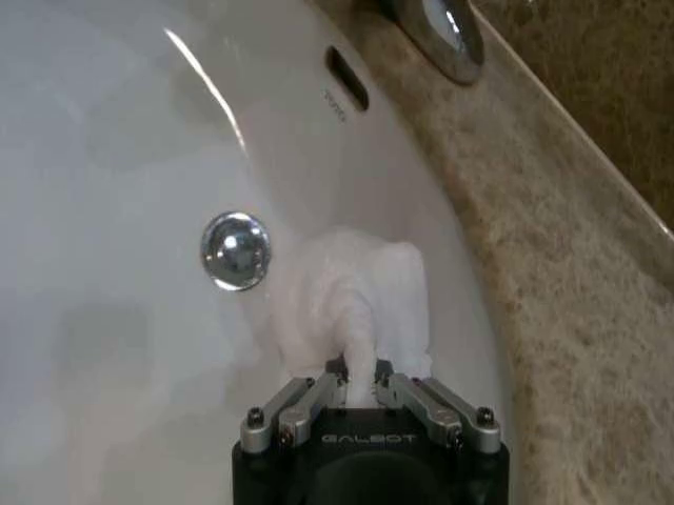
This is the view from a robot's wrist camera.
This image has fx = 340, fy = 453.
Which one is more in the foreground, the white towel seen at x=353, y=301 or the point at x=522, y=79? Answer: white towel seen at x=353, y=301
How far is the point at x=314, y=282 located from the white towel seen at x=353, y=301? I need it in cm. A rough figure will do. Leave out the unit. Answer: 3
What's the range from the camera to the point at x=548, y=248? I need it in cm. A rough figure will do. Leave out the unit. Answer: 19
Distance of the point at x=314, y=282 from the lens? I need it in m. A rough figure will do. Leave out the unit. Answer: 0.21
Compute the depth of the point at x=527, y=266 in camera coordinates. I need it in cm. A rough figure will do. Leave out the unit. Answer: 18
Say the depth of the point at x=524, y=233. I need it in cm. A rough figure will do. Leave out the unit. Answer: 19
